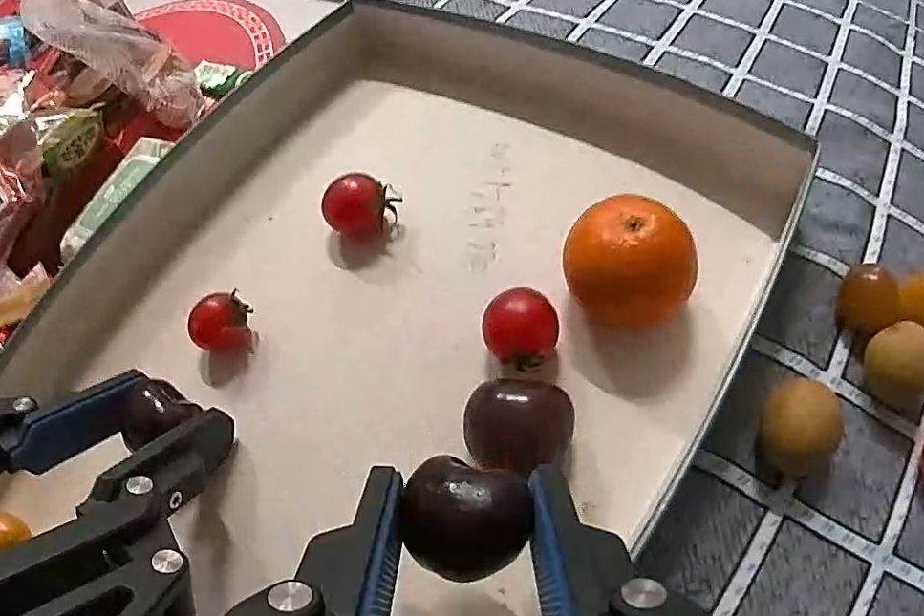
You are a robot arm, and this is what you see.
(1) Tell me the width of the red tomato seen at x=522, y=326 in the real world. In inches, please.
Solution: Around 0.8in, I'd say.
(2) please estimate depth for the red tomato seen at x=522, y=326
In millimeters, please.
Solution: Roughly 159mm.
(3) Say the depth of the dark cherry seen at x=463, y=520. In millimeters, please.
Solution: Roughly 106mm.
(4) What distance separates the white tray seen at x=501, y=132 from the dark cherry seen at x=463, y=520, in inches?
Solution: Roughly 6.4in.
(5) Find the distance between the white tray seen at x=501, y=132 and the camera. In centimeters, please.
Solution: About 22.0cm from the camera.
